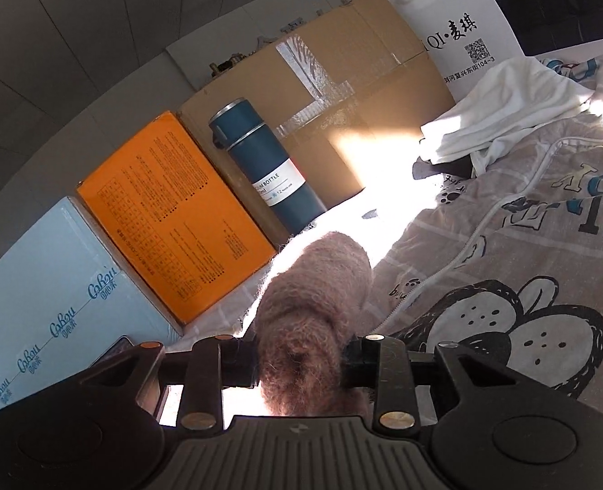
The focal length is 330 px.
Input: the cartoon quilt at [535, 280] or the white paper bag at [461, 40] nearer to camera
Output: The cartoon quilt
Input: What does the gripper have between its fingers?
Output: A fuzzy pinkish-brown bundle of fabric
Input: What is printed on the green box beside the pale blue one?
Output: That box is orange, not green; it has rows of small dark print.
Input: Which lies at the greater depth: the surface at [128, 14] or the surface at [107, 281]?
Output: The surface at [128, 14]
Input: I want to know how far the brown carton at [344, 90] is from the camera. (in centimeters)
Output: 49.1 centimetres
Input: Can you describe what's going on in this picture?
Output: A black two-fingered gripper is in front of a fuzzy, pinkish-brown bundle on a sunlit bed covered with cartoon-print fabric. Behind it are a pale blue box, an orange box, a dark blue bottle and a large cardboard box. A crumpled white cloth and a white item printed with a QR code are at the upper right.
